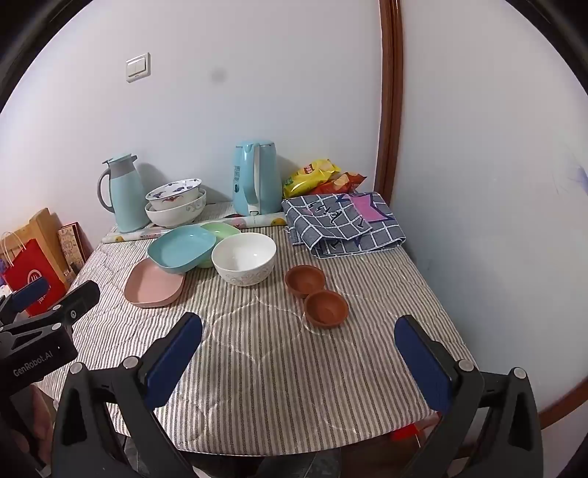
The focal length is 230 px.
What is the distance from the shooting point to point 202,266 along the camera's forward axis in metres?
0.440

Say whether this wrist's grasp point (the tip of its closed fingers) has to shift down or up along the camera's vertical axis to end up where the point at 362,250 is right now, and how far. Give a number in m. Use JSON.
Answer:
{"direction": "up", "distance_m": 0.036}

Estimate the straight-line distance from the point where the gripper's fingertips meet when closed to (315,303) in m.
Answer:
0.246

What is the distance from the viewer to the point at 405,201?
0.669 meters

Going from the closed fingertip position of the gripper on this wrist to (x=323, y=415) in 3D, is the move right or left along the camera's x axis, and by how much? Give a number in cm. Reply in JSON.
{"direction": "right", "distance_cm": 3.1}

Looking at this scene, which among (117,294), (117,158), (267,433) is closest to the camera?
(267,433)

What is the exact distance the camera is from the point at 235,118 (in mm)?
590

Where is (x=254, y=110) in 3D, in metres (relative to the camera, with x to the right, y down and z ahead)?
(-0.134, -0.424, 0.586)

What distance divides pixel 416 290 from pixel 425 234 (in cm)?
25.3

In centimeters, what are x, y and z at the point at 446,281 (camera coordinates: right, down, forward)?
(39.2, 8.3, 50.5)

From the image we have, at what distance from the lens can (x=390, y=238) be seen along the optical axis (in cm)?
50.0

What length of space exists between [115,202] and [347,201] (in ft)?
2.259

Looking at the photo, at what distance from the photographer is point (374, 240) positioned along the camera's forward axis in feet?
1.693

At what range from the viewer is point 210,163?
2.152ft

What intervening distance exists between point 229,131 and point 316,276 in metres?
0.521

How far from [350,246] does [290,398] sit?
1.156ft

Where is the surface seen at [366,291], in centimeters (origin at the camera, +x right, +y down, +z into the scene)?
(13.0, 7.9, 41.3)

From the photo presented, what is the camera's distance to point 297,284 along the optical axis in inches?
16.19

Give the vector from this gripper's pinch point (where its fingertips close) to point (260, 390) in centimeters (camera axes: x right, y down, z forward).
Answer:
(-5.3, 15.6, 13.6)

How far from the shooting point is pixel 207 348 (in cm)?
31.1

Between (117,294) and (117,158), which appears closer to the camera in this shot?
(117,294)

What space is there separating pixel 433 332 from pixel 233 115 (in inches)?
29.50

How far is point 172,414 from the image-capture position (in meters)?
0.217

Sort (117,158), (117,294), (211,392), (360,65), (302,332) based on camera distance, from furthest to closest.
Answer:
(360,65) → (117,158) → (117,294) → (302,332) → (211,392)

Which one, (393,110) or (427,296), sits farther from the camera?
(393,110)

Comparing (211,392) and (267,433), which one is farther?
(211,392)

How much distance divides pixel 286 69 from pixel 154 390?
752mm
